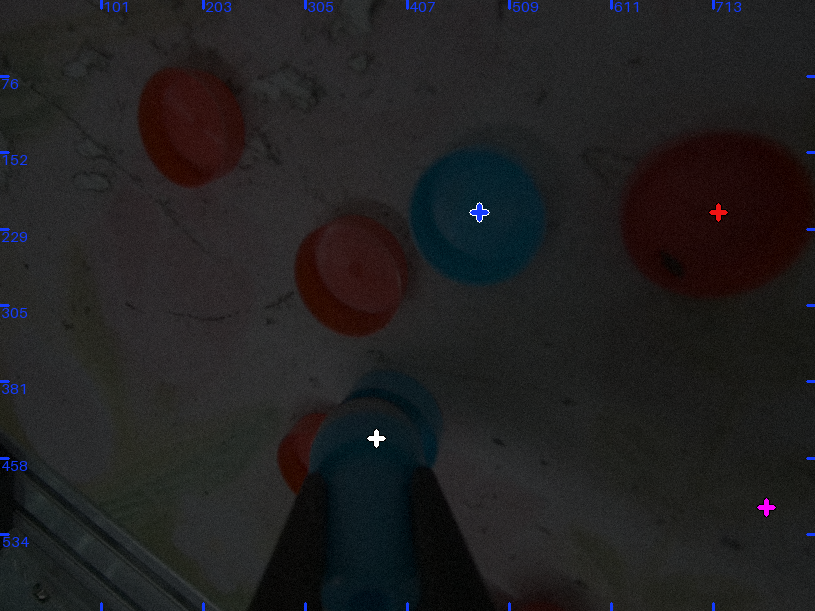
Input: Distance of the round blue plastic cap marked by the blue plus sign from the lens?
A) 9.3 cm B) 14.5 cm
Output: A)
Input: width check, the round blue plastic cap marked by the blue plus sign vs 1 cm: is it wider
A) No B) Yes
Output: B)
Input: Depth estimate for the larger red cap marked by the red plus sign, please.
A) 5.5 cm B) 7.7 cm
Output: B)
